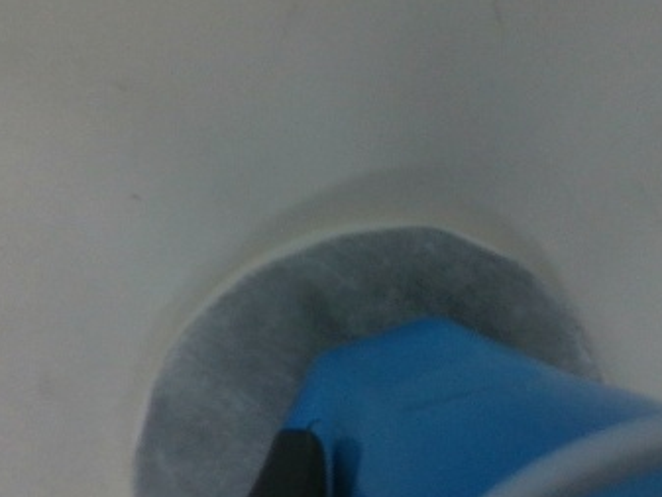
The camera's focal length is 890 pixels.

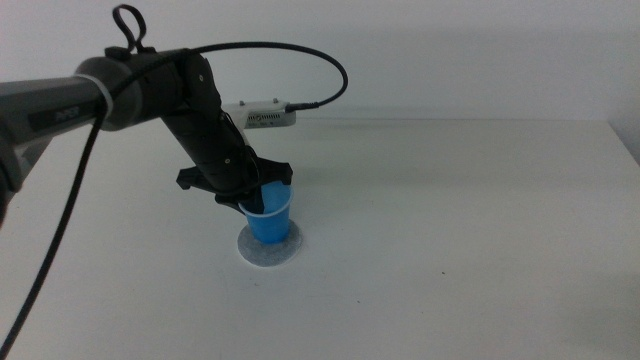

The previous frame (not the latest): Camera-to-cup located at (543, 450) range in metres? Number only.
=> 0.150
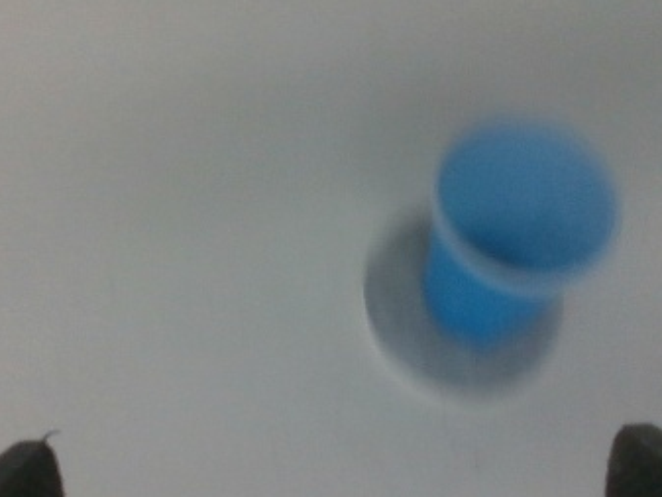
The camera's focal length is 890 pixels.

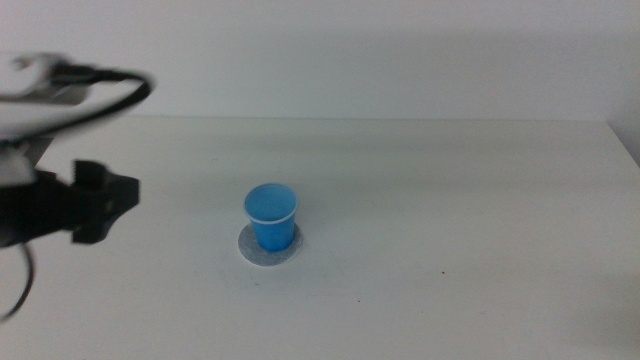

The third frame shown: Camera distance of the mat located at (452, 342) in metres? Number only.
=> 0.379
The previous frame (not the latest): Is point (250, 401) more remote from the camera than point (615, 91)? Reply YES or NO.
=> NO
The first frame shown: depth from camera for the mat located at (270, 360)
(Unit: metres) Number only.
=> 0.148
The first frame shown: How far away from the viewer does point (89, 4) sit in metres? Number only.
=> 0.139
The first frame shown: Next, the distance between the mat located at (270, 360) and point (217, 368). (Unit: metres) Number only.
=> 0.009
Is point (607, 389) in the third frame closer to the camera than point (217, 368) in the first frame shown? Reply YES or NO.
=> NO
